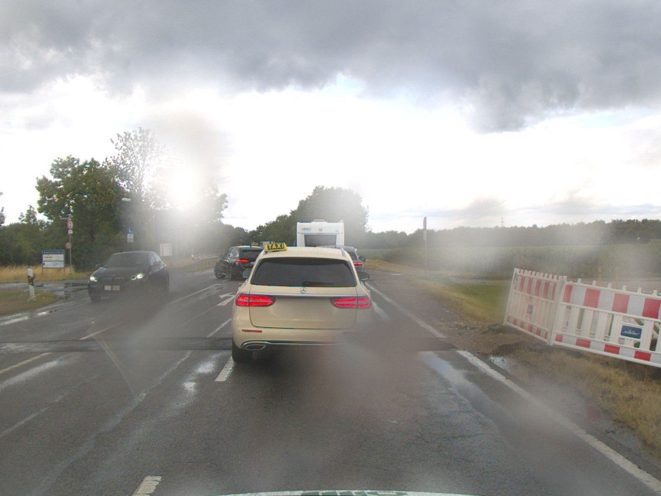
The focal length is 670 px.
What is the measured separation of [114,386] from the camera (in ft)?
23.5

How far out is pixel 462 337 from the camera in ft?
37.1

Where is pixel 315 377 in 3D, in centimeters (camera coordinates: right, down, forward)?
(-18, 141, 762)

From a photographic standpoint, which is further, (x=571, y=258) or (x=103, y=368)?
(x=571, y=258)

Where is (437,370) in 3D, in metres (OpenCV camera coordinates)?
(1.33, 1.46, 8.37)

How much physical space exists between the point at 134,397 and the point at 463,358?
4.50 metres

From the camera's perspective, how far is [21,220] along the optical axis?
70386 millimetres

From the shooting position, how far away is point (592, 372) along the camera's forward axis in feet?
25.6

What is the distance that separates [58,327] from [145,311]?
310 centimetres

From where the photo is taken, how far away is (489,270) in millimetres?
42177

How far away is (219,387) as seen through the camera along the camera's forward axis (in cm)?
730

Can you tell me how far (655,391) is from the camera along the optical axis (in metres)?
7.35

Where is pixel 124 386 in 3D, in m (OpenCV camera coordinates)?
(-2.23, 1.43, 7.21)

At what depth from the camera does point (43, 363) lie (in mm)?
8931

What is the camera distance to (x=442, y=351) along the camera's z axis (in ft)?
32.2

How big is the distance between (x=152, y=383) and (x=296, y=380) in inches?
63.2

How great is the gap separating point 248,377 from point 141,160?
55.4 meters

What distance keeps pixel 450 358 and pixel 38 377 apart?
17.3 ft

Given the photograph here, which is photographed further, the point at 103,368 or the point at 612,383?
the point at 103,368

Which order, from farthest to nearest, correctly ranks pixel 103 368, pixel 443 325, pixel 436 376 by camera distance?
pixel 443 325
pixel 103 368
pixel 436 376

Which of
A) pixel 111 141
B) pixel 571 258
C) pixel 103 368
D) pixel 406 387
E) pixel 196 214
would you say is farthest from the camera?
pixel 196 214

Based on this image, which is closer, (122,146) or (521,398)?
(521,398)

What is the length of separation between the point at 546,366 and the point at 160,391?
4.75 meters
